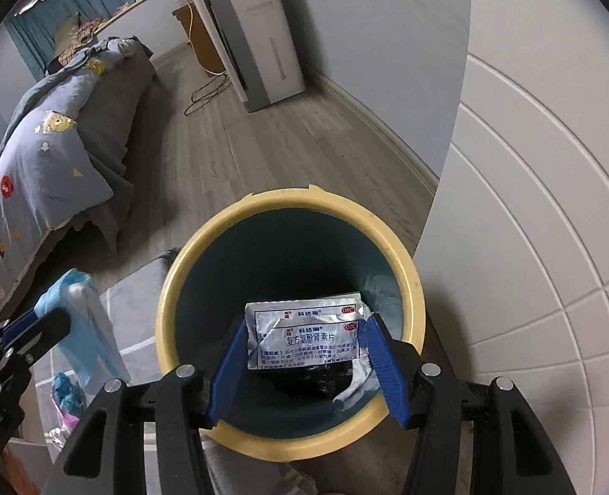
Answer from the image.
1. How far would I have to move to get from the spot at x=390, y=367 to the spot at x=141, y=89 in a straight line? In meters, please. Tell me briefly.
Going straight from the spot at x=390, y=367 to the spot at x=141, y=89 covers 1.843 meters.
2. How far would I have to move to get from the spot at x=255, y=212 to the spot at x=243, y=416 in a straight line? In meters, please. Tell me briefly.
Going straight from the spot at x=255, y=212 to the spot at x=243, y=416 covers 0.218 meters.
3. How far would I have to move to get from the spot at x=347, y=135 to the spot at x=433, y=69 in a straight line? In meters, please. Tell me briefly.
Going straight from the spot at x=347, y=135 to the spot at x=433, y=69 covers 0.387 meters.
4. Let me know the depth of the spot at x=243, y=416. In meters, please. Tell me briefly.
The camera sees the spot at x=243, y=416 at a depth of 0.217 meters.
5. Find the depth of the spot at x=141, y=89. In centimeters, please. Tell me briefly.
Relative to the camera, the spot at x=141, y=89 sits at a depth of 116.7 centimeters.
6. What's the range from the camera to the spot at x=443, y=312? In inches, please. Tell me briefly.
From the viewpoint of this photo, the spot at x=443, y=312 is 13.4 inches away.
